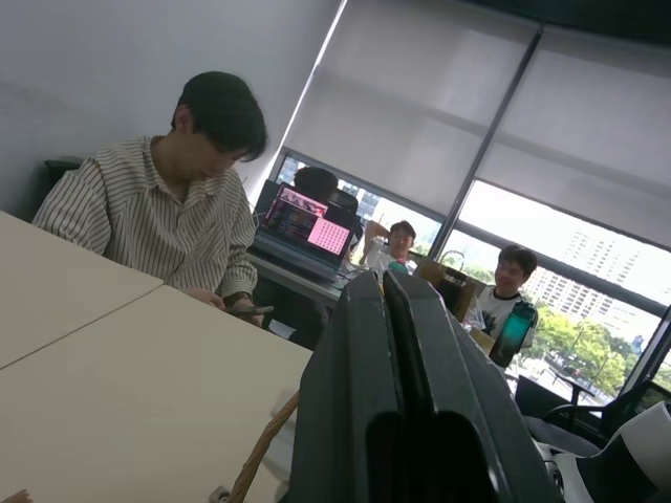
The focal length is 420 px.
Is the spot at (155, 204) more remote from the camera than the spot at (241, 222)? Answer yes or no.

no

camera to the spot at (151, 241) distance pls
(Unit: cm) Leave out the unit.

92.5

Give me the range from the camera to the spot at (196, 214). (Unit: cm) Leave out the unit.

100.0

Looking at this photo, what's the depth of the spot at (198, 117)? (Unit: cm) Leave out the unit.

87.0

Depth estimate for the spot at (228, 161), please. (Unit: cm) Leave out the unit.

93.0

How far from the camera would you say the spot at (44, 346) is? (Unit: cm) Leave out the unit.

42.1

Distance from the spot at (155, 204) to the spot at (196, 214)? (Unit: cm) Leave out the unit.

10.1

